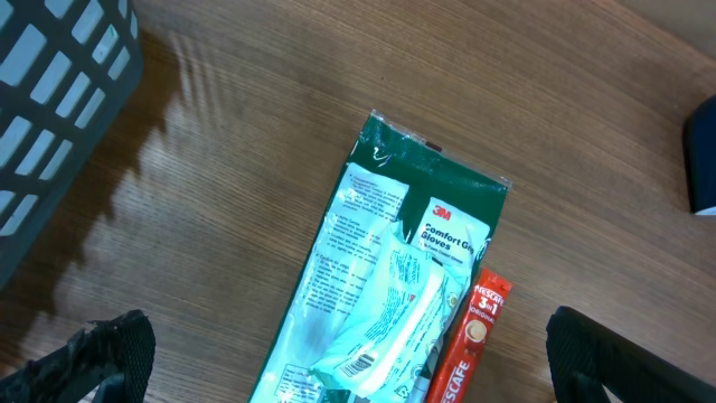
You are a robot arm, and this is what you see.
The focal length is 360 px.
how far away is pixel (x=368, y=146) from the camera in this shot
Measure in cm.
29.3
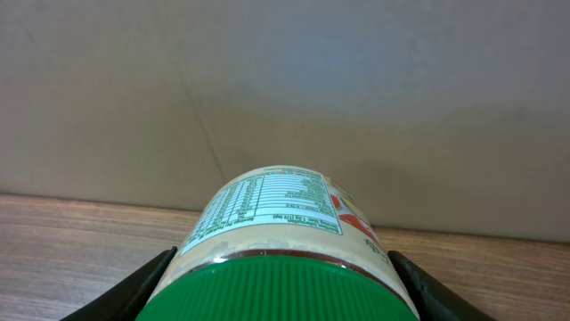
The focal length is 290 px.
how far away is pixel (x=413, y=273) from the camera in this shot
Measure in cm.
7.6
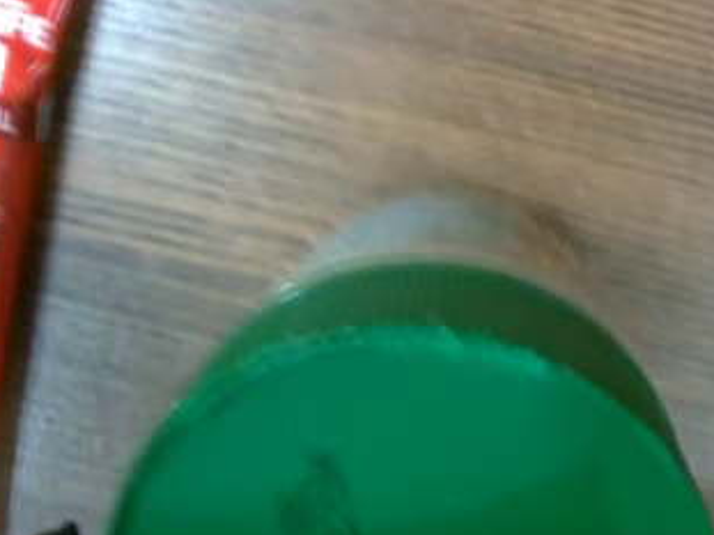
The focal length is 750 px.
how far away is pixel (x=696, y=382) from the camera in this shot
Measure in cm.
14.9
